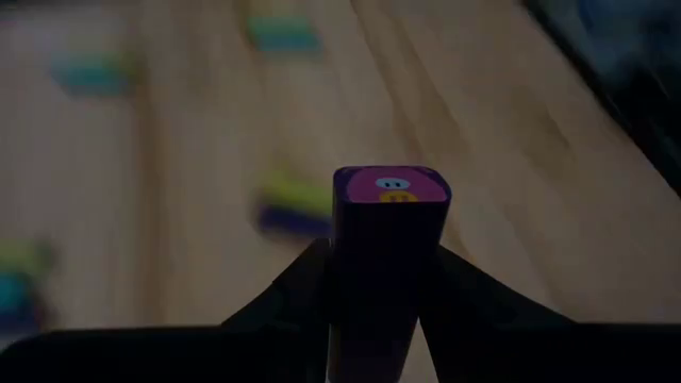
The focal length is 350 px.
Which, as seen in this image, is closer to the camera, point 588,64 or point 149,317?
point 149,317

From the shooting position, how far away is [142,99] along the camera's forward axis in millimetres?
382

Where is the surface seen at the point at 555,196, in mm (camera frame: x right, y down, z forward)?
(191, 1, 306)

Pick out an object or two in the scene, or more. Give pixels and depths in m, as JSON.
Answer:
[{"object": "purple block", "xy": [392, 213], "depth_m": 0.077}]

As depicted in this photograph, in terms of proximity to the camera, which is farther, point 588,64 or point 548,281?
point 588,64

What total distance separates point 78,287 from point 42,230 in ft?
0.25

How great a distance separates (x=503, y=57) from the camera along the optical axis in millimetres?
381

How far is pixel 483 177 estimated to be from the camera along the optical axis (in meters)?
0.32

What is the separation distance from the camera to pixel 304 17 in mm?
428

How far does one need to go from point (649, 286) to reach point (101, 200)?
0.48 metres

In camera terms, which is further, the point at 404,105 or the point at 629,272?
the point at 404,105

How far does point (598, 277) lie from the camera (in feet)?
0.90

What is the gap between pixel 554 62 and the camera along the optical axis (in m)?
0.38

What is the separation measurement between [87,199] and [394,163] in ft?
0.98

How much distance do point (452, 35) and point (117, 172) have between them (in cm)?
39.4

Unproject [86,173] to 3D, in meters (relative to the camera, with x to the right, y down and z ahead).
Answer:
(-0.258, -0.021, 0.343)

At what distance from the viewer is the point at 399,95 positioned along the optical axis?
366 millimetres

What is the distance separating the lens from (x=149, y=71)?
1.315 ft
